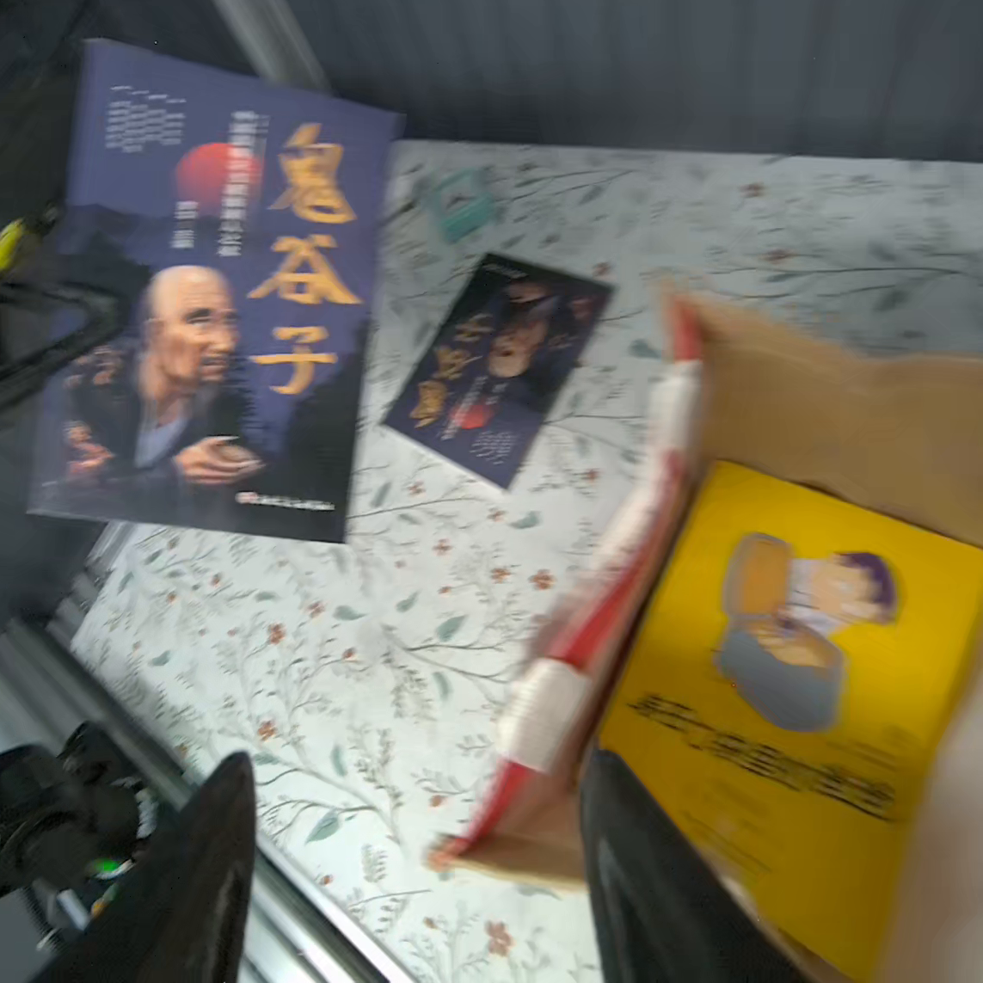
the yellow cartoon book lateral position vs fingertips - 21 centimetres to the right
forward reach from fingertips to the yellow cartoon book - 19 centimetres
